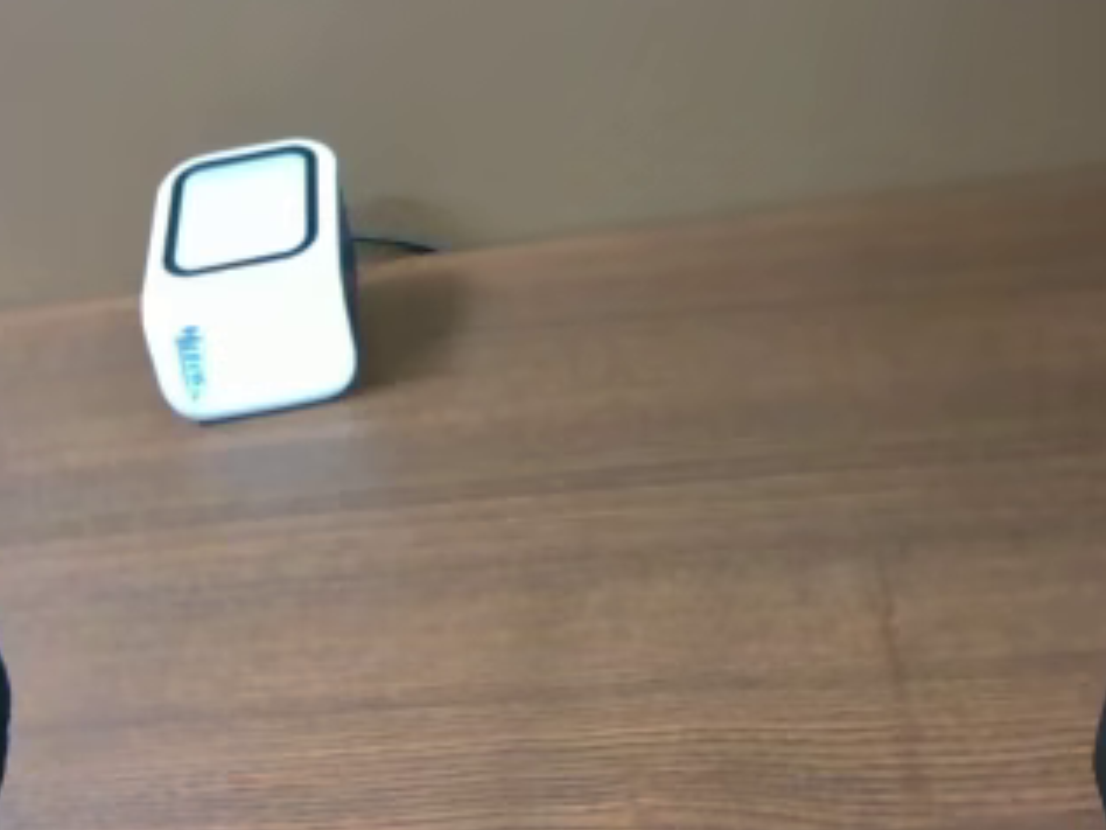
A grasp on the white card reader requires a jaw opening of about 93 millimetres.
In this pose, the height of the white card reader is 87 millimetres.
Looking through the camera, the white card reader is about 496 millimetres away.
